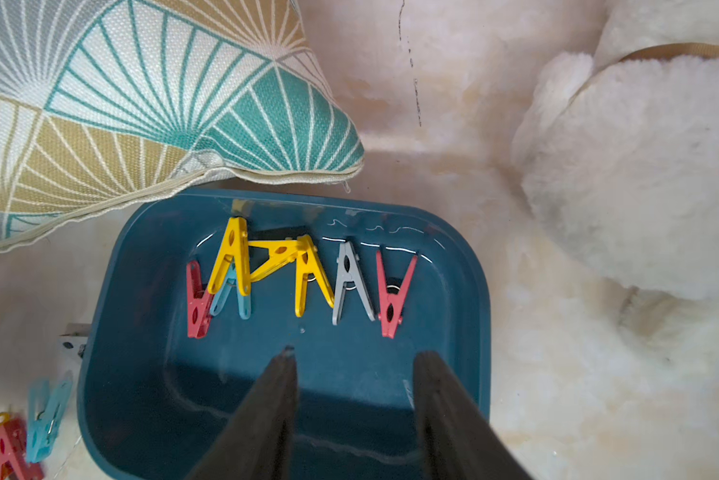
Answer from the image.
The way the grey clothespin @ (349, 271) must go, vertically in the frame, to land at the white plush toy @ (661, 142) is up.
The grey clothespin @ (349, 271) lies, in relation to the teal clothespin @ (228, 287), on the right side of it in the image.
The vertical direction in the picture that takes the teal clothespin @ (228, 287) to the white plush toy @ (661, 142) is up.
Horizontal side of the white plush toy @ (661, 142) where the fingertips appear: left
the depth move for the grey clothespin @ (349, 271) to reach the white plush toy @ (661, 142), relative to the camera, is closer
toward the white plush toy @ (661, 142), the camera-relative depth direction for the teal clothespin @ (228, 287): closer
